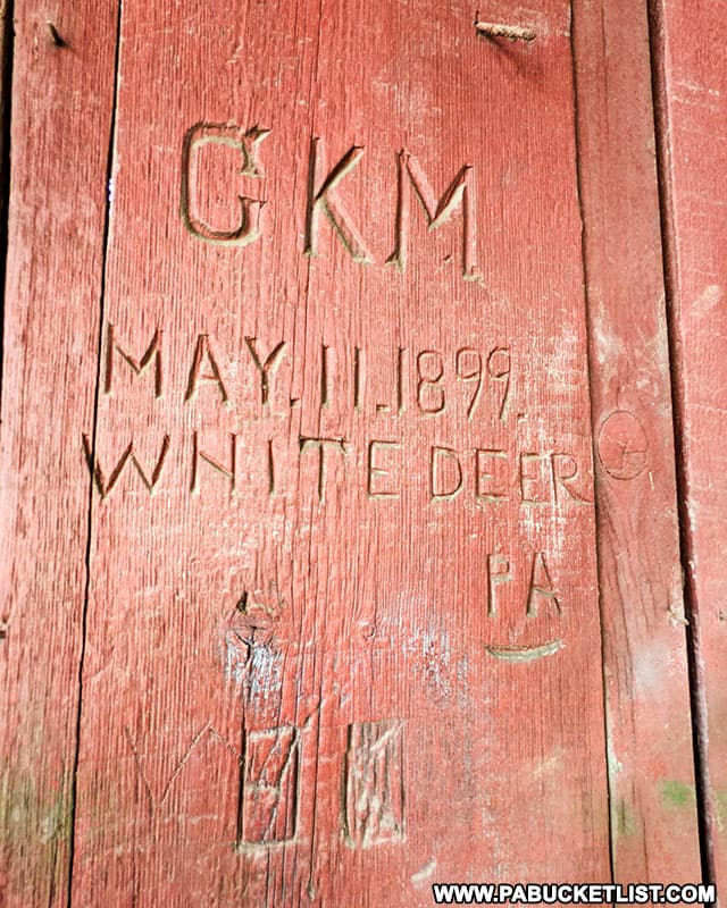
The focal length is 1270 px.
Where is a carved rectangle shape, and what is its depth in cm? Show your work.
Pixel: (375, 783)
Edges: (372, 845), (376, 722)
Apparent size = √((376 - 372)² + (845 - 722)²) = 123 px
Physical size ≈ 6.2 cm
Distance = focal length · physical size / apparent size = 1270 · 6.2 / 123 = 64.0 cm
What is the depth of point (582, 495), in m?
0.69
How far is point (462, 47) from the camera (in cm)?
70.7
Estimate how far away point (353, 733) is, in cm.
64.4
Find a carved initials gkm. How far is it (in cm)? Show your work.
Pixel: (331, 198)
Edges: (183, 173), (474, 223)
Apparent size = √((474 - 183)² + (223 - 173)²) = 295 px
Physical size ≈ 15.7 cm
Distance = focal length · physical size / apparent size = 1270 · 15.7 / 295 = 67.6 cm
